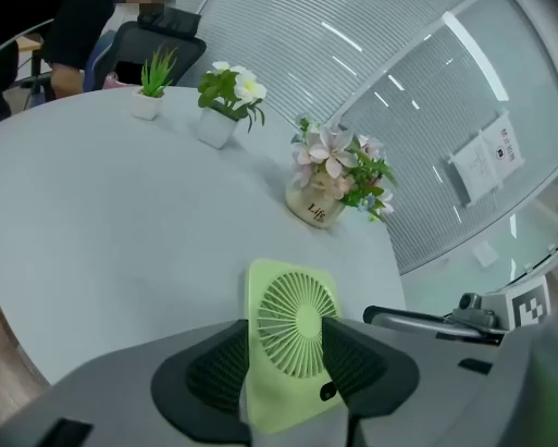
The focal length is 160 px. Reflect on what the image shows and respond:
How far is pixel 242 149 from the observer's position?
0.357 meters

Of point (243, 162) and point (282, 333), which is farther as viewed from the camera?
point (243, 162)

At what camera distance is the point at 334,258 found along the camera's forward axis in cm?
31.9

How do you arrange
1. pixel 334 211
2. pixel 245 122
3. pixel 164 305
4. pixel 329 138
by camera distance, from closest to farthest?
pixel 164 305 → pixel 329 138 → pixel 334 211 → pixel 245 122

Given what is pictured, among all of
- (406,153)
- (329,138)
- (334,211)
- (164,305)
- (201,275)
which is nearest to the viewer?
(164,305)

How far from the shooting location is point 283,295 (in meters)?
0.154

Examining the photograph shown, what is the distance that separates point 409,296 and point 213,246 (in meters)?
2.181

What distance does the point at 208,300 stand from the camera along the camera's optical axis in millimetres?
147

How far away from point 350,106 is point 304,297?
33.82 inches

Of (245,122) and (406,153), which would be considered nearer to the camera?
(245,122)

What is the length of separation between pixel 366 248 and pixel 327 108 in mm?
681

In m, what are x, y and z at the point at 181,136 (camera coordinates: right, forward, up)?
(-0.179, 0.265, 0.163)

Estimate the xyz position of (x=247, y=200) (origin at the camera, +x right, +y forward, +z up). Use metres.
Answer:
(-0.052, 0.269, 0.038)

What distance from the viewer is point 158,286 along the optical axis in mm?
128

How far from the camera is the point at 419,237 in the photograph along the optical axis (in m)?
0.840

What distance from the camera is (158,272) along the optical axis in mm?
135

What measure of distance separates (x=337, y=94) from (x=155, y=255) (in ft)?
2.989

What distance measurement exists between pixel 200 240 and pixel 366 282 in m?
0.358

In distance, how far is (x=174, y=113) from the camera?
29.4 centimetres

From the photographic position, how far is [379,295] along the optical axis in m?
0.346

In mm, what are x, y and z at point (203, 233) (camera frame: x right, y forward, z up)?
(-91, 190, -11)

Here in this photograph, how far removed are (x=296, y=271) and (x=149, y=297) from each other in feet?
0.494
